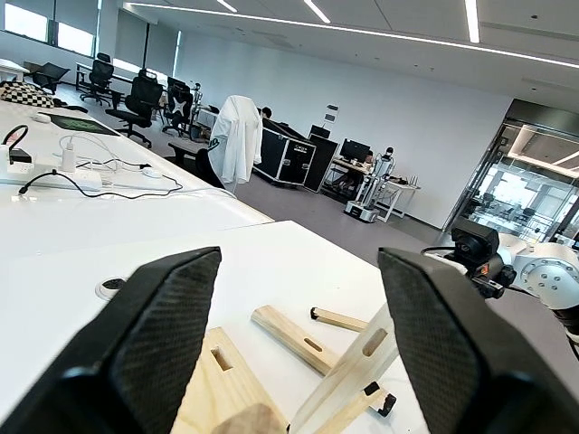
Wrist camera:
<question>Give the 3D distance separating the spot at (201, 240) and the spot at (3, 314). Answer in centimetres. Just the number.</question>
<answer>36.0</answer>
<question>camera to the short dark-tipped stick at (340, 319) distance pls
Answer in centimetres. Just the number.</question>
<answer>51.6</answer>
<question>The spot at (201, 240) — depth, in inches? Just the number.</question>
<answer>25.5</answer>
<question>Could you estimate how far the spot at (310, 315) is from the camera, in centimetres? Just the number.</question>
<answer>50.9</answer>
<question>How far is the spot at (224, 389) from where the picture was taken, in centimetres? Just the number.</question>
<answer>30.4</answer>
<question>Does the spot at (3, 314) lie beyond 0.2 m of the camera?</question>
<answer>yes</answer>
